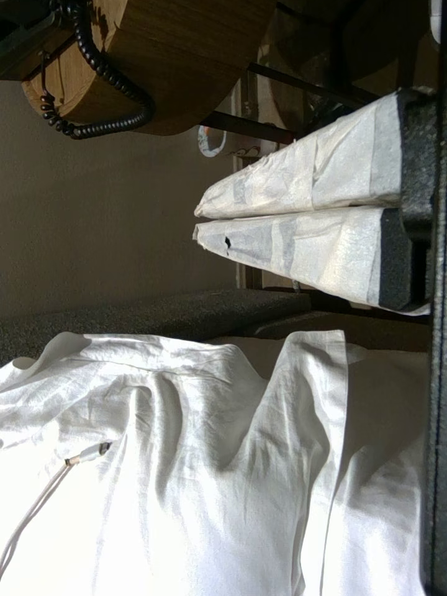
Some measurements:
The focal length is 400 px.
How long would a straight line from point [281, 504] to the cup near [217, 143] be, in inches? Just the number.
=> 31.8
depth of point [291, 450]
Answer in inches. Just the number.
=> 11.0
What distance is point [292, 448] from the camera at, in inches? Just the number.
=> 11.0
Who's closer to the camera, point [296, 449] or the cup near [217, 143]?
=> point [296, 449]
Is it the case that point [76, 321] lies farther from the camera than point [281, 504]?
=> Yep
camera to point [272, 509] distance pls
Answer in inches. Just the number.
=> 10.4
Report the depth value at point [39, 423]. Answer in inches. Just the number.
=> 15.7
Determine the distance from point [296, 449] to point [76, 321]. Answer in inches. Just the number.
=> 17.2
